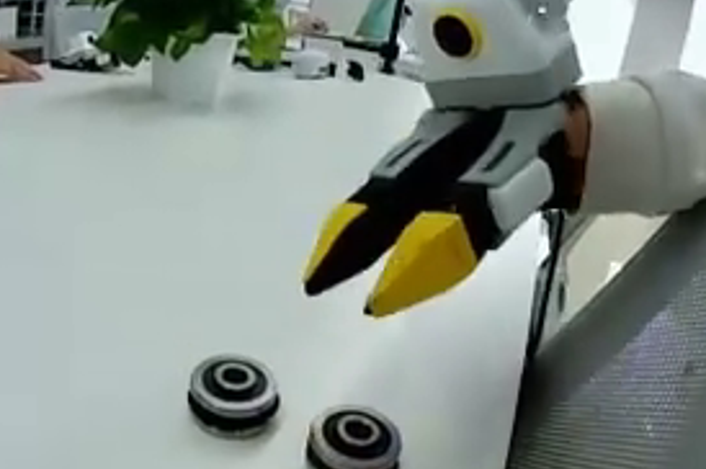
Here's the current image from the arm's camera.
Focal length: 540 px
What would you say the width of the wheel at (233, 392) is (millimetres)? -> Just about 41 mm.
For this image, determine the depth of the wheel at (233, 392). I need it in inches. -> The wheel at (233, 392) sits about 9.7 in away.
